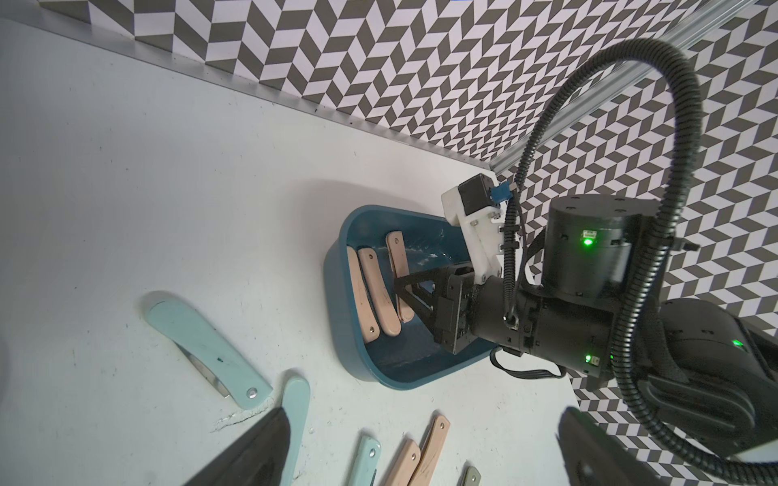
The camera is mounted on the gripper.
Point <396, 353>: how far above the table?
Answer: 0 centimetres
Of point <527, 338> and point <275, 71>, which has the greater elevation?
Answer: Point <527, 338>
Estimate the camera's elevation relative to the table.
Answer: 26 centimetres
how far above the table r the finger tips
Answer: 18 centimetres
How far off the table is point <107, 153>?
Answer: 0 centimetres
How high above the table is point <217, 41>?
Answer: 2 centimetres
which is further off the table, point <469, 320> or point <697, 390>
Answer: Point <697, 390>
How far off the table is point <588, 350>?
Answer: 19 centimetres
